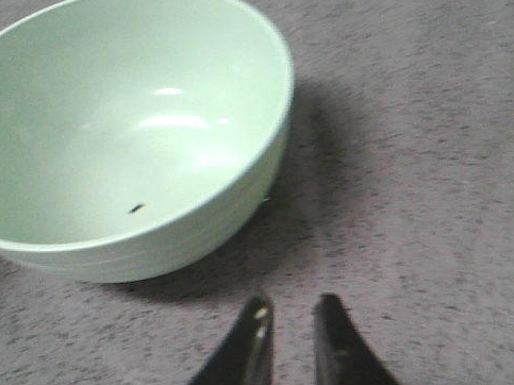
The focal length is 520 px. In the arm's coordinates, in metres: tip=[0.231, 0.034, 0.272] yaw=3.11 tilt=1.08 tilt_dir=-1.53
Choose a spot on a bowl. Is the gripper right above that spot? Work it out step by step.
Bowl: pixel (116, 136)
Spot straight below the gripper: (299, 353)
Offset right in the picture ≈ -0.133 m
Offset up in the picture ≈ 0.213 m
Picture right, in the arm's axes = (cos(yaw), sin(yaw)) = (cos(3.11), sin(3.11)) = (-1.000, 0.032)
Picture up, in the arm's axes = (-sin(yaw), cos(yaw)) = (-0.032, -1.000)
Move = offset right × picture right + offset up × picture up = -0.133 × (-1.000, 0.032) + 0.213 × (-0.032, -1.000) = (0.126, -0.217) m
New position = tip + move = (0.231, 0.034) + (0.126, -0.217) = (0.357, -0.183) m
Distance to move = √(0.126² + (-0.217)²) = 0.251 m
Lined up (within 0.02 m)? 0.251 ≥ 0.02, so no
